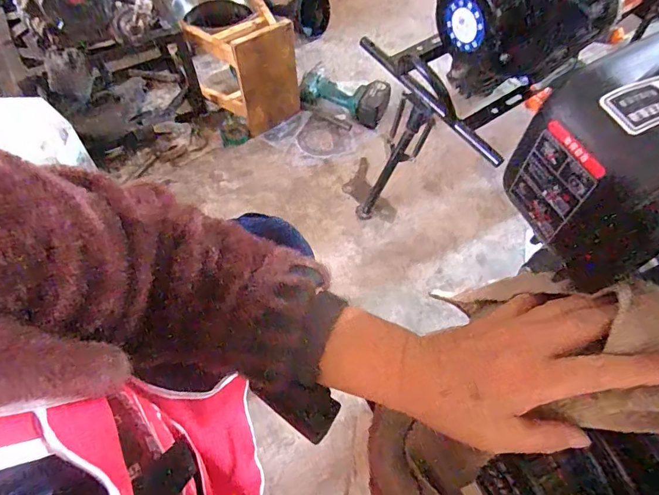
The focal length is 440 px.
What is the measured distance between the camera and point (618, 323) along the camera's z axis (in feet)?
0.904

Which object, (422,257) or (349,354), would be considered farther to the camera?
(422,257)

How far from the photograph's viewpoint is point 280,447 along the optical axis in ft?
2.604

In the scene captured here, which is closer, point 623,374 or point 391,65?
point 623,374

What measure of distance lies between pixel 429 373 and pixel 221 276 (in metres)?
0.153

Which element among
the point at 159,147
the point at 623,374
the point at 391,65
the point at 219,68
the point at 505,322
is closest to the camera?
the point at 623,374

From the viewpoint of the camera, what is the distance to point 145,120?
1.177 m

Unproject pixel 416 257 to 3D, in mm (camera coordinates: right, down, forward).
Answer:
(202, 24, 1032)

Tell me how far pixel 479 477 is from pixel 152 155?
1.074 meters

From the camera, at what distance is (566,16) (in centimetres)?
68.8

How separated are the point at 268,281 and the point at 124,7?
0.855m

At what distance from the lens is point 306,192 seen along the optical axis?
1085mm

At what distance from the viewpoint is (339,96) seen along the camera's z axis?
1.245 meters

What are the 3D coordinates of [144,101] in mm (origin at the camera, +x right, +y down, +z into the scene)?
(-541, -427, 1270)

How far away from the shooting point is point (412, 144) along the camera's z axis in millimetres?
914

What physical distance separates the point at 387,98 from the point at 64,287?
1110 millimetres

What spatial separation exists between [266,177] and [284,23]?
1.184 ft

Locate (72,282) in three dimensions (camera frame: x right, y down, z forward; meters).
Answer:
(-0.139, 0.019, 0.233)

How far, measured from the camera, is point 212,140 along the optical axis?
1186mm

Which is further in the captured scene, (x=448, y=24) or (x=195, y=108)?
(x=195, y=108)

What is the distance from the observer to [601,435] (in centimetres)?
32.9

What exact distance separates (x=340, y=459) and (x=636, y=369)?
0.616 metres

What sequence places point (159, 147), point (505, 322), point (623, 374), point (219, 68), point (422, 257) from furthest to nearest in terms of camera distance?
point (219, 68), point (159, 147), point (422, 257), point (505, 322), point (623, 374)
